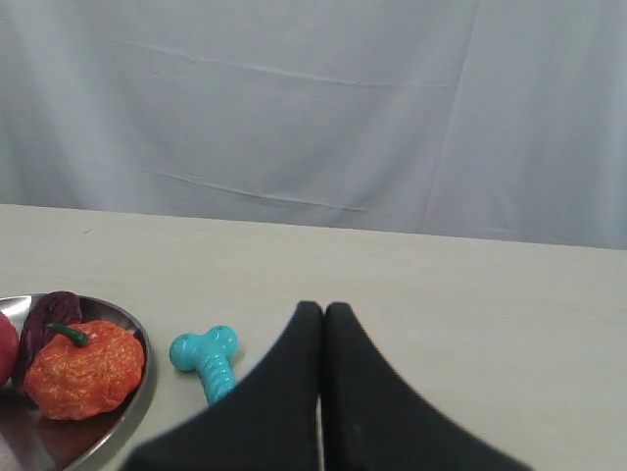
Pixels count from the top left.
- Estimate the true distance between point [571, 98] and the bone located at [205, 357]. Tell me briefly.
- My estimate is 0.861 metres.
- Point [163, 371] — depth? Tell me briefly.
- The depth is 0.430 metres.
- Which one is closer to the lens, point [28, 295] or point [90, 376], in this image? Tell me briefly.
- Closer: point [90, 376]
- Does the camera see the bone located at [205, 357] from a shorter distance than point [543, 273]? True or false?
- True
